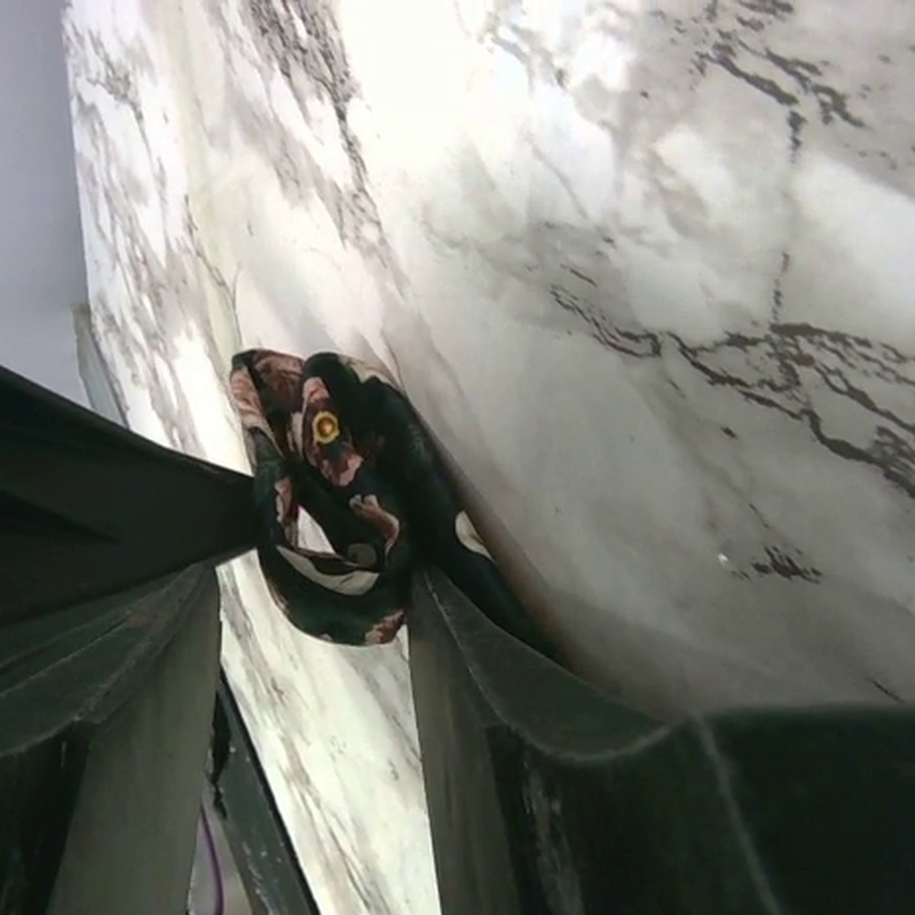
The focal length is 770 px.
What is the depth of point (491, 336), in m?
0.13
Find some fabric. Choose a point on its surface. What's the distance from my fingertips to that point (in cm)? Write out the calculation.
Where the fingertips would meet: pixel (311, 577), depth ≈ 14.9 cm
Fabric: pixel (340, 446), depth ≈ 14.8 cm
Forward = object depth - fingertip depth = 14.8 - 14.9 = -0.1 cm
Right of the fingertips ≈ 0.6 cm
Down from the fingertips ≈ -2.5 cm
Distance = √(forward² + right² + down²) = √((-0.1)² + 0.6² + (-2.5)²) = 2.6 cm
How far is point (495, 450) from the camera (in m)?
0.13
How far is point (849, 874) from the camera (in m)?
0.03
